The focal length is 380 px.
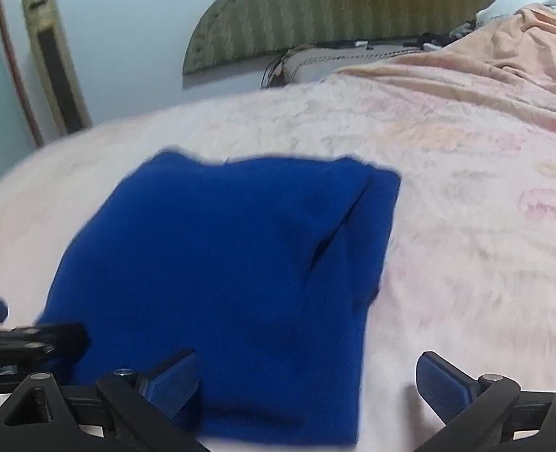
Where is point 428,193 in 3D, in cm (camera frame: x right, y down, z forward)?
(12.0, -2.8, 29.0)

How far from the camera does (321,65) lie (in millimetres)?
1028

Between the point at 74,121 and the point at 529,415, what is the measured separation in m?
1.469

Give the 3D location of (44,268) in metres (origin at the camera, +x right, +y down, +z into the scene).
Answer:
(-0.230, 0.035, 0.323)

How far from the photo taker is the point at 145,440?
0.202ft

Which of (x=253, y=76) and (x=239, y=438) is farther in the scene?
(x=253, y=76)

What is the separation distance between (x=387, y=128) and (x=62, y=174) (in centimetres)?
50.6

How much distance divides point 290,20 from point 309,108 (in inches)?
38.28

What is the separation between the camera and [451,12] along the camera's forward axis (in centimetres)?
129.2

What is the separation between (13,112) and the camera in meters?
1.282

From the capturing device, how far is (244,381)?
16.2cm

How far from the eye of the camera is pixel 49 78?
111.5cm

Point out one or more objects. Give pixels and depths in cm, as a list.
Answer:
- bed (522,255): 20.8 cm

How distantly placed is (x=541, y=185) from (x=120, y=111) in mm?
1552

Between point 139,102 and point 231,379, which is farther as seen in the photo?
point 139,102

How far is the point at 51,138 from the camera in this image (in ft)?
4.835

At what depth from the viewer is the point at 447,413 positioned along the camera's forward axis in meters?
0.099

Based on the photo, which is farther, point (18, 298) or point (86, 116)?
point (86, 116)
